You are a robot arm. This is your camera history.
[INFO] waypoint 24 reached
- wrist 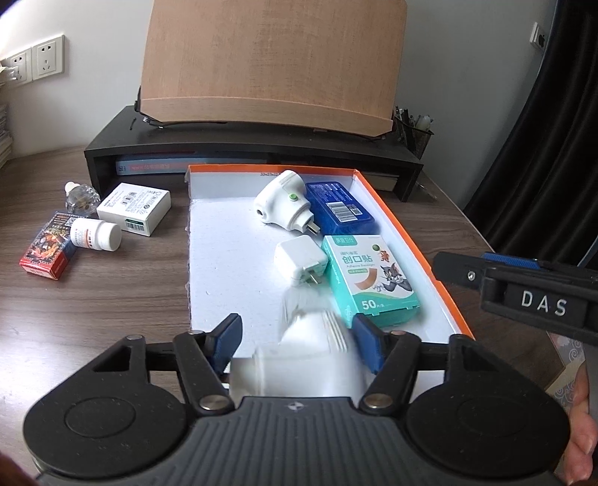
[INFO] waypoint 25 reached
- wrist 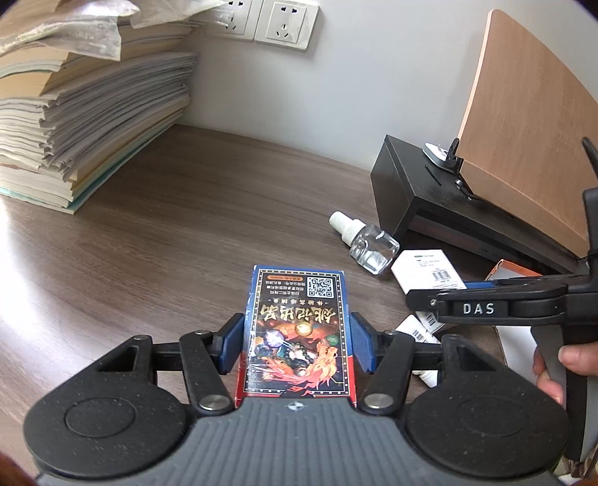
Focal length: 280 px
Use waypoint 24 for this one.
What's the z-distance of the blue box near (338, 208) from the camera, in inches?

12.7

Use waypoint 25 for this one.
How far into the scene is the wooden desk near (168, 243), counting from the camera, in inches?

9.2

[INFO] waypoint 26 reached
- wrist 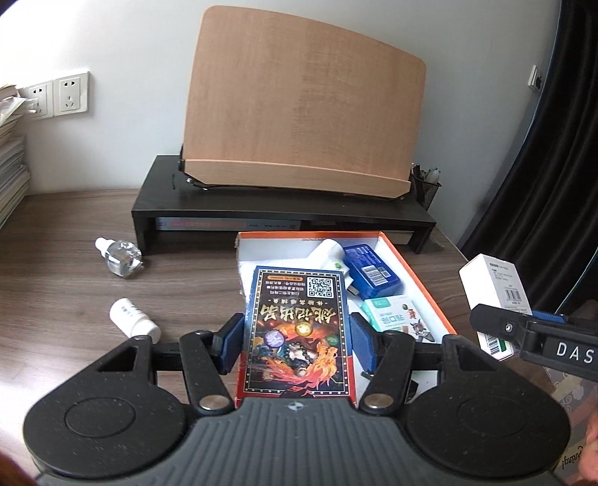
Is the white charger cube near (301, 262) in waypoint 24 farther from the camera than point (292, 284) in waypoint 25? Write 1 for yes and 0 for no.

1

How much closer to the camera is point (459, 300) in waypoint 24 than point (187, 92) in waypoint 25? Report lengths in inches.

3.2

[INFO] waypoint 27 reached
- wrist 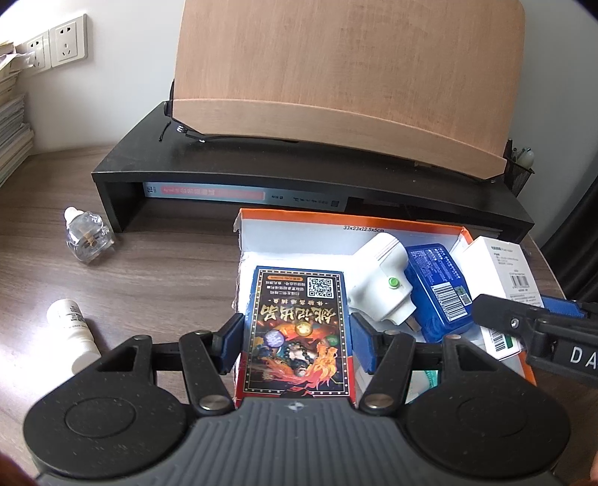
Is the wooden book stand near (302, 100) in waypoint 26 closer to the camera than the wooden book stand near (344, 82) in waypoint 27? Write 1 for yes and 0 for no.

0

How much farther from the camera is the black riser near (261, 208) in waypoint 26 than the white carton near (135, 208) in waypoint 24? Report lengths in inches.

3.7

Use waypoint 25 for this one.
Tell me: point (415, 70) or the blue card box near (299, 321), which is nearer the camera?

blue card box near (299, 321)

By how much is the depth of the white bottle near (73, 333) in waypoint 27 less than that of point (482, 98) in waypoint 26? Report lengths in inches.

15.1

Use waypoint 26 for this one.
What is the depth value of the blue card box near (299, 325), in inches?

5.6

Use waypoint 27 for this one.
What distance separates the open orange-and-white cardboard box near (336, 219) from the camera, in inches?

9.3

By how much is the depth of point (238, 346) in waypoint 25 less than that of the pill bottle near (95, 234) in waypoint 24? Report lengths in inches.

4.2

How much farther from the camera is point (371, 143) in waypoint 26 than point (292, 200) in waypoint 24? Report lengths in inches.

5.0

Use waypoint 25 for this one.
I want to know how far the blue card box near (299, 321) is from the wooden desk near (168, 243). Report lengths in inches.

6.1

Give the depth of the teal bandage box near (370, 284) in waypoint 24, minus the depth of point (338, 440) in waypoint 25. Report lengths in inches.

7.9

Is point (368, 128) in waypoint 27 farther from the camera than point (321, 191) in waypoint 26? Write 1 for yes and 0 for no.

0

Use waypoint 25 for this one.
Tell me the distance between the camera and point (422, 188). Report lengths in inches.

10.5

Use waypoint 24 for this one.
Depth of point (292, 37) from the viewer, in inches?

12.0

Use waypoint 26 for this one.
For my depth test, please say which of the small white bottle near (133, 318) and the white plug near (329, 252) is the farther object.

white plug

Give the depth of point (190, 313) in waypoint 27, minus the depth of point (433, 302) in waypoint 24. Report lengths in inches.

-1.6

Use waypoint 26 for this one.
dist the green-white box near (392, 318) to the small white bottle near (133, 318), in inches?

11.5

